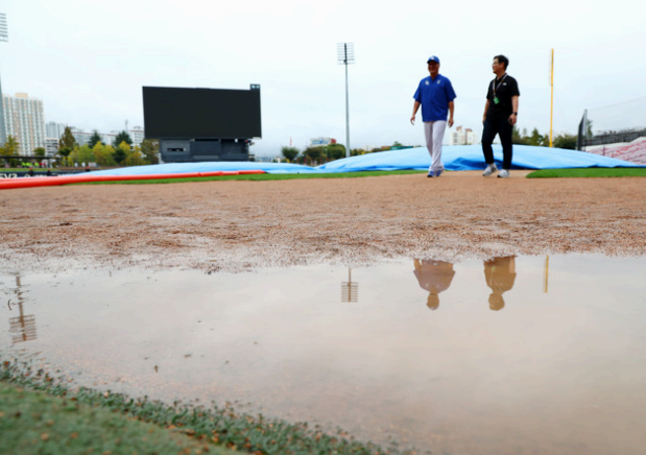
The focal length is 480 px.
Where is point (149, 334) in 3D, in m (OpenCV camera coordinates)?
(-0.37, 0.23, 1.02)

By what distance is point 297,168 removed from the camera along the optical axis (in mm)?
11656

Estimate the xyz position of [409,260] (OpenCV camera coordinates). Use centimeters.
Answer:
(30, 11, 167)

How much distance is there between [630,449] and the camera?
25.0 inches

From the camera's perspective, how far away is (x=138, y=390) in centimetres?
78

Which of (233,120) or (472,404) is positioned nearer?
(472,404)

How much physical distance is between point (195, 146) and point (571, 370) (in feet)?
107

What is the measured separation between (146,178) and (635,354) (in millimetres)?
8780

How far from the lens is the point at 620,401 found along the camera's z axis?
2.43 feet

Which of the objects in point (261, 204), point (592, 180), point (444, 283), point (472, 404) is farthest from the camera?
point (592, 180)

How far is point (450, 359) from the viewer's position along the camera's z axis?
2.89 ft

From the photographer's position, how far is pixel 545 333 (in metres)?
0.99

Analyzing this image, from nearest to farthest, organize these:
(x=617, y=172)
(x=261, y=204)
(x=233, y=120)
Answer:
1. (x=261, y=204)
2. (x=617, y=172)
3. (x=233, y=120)

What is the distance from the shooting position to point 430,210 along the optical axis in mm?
3191

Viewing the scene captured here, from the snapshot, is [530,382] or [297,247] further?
[297,247]

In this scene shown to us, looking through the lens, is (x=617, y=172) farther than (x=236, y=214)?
Yes

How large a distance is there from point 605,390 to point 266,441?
546 millimetres

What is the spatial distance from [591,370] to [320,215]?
2281 millimetres

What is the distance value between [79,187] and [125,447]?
23.9 feet

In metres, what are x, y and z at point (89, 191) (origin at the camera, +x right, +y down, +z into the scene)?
(-2.88, -0.44, 5.91)

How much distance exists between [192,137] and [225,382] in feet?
101

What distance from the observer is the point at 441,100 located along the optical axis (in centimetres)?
644

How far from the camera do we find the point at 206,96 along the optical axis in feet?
96.5
